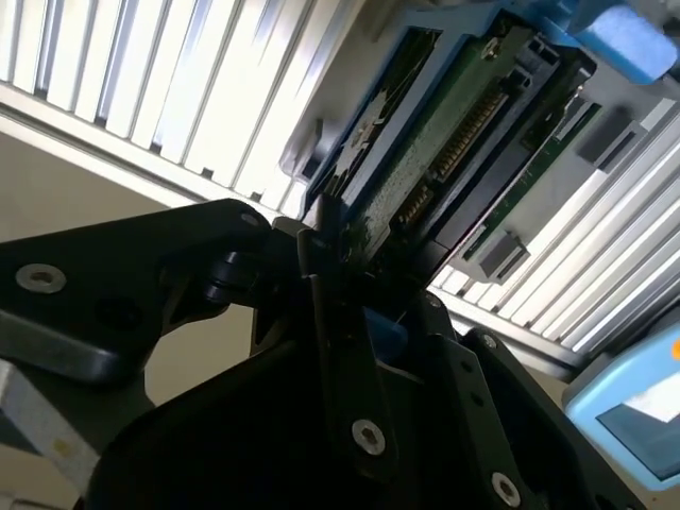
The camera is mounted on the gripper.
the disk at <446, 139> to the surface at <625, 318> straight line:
0.377 m
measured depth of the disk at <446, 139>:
0.110 m
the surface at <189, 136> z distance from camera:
0.313 m
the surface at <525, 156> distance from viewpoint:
0.104 m
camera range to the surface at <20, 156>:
0.323 m
